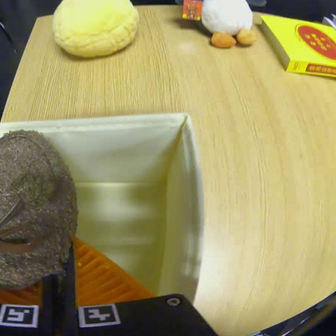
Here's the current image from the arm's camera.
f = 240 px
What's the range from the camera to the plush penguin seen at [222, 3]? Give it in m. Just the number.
0.374
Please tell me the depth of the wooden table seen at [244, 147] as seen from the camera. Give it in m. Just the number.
0.375
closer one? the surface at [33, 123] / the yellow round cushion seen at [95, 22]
surface at [33, 123]
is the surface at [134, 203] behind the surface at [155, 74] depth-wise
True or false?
false
